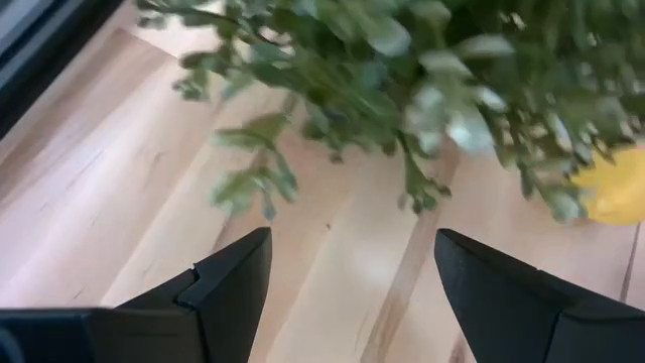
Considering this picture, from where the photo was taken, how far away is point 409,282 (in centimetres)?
18.5

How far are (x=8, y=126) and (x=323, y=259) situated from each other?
0.192 meters

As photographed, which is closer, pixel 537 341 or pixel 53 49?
pixel 537 341

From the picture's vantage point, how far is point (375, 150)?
0.204m

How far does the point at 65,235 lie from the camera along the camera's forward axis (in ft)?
0.566

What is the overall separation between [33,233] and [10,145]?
0.177ft

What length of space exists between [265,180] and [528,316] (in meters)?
0.149

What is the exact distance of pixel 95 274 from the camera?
16.9 cm

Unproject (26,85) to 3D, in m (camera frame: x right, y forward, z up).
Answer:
(-0.167, 0.181, 0.056)

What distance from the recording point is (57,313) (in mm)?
35

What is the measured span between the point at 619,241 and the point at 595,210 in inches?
1.51

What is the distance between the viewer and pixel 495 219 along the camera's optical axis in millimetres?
200

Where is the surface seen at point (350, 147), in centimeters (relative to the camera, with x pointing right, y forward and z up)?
(1.5, 20.3, 2.3)

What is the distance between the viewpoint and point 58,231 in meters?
0.173

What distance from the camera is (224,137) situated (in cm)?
19.6

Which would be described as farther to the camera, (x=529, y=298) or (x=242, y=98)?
(x=242, y=98)

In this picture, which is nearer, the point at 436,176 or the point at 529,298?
the point at 529,298
